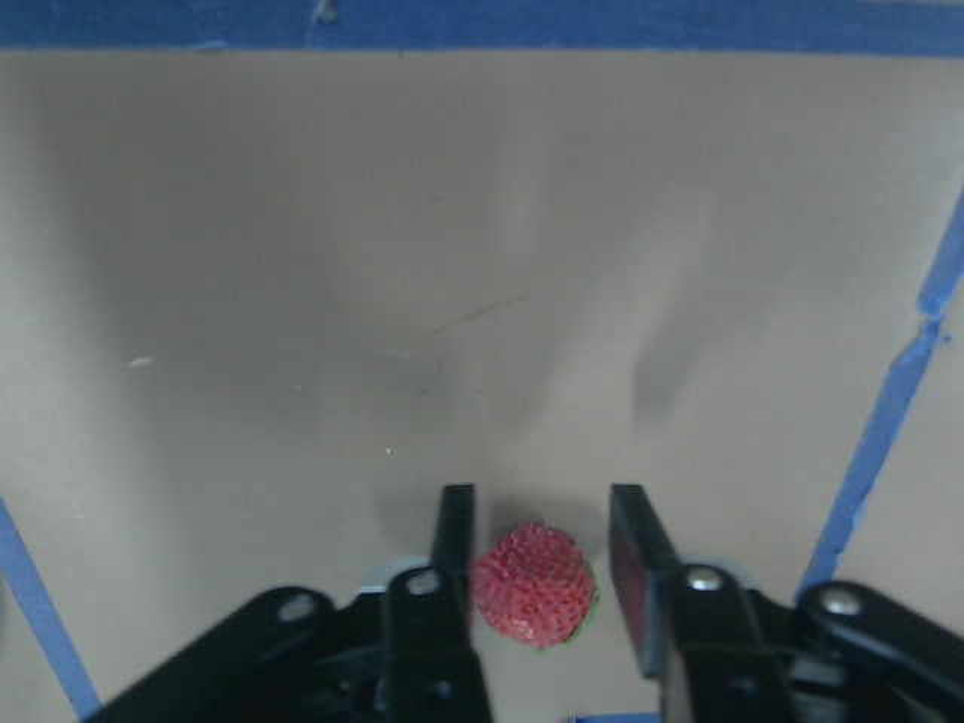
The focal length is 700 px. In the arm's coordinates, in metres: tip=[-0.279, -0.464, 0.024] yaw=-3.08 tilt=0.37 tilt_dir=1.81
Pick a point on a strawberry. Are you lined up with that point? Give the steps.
Strawberry: pixel (532, 583)
Where the gripper would land: (531, 447)
Offset right in the picture ≈ -0.002 m
Offset up in the picture ≈ -0.022 m
Picture right, in the arm's axes = (cos(yaw), sin(yaw)) = (cos(-3.08), sin(-3.08)) = (-0.998, -0.062)
Picture up, in the arm's axes = (-sin(yaw), cos(yaw)) = (0.062, -0.998)
Move = offset right * picture right + offset up * picture up = -0.002 * (-0.998, -0.062) + (-0.022) * (0.062, -0.998) = (0.001, 0.022) m
Target = tip + move = (-0.279, -0.464) + (0.001, 0.022) = (-0.278, -0.442) m
Distance to move = sqrt(0.001^2 + 0.022^2) = 0.022 m
Lined up (within 0.02 m)? 0.022 >= 0.02, so no
